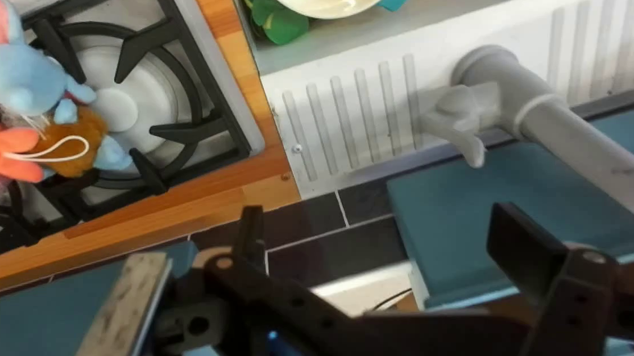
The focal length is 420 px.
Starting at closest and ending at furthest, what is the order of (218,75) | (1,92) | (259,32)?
(1,92) → (218,75) → (259,32)

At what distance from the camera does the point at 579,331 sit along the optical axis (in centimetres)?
7.6

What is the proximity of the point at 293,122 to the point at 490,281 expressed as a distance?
0.174m

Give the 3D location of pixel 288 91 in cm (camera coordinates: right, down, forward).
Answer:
(-2.1, -6.4, 30.5)

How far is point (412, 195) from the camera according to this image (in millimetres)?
315

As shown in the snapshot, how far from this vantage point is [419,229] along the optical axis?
286mm

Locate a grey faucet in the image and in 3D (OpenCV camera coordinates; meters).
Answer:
[515, 106], at (0.131, -0.047, 0.277)

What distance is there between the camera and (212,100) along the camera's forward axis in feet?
0.905

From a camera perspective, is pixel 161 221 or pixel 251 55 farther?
pixel 161 221

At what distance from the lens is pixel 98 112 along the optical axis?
0.269 m

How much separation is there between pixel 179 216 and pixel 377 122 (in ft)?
0.595

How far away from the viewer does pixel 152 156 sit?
29.7 centimetres

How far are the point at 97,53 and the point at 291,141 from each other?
144 mm

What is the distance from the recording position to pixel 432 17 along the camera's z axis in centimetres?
30.1

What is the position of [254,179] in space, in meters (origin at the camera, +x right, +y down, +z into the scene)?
(-0.051, 0.001, 0.340)

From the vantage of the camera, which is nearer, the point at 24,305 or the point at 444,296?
the point at 444,296

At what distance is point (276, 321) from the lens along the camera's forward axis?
3.47 inches

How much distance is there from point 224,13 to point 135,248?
22.0 centimetres
